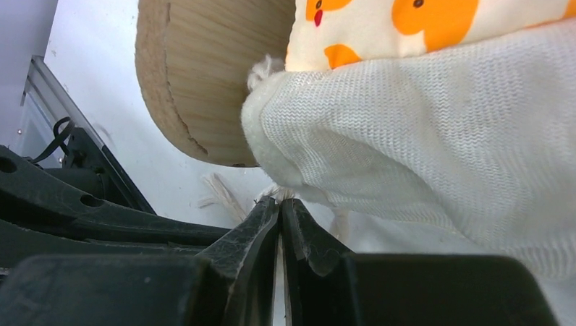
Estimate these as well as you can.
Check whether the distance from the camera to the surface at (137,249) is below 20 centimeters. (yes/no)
yes
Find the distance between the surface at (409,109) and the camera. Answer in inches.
2.5 inches
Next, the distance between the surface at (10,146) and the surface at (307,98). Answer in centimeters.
67.8 centimeters
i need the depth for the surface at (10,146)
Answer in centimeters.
53.7 centimeters
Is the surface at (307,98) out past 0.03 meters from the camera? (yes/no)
yes
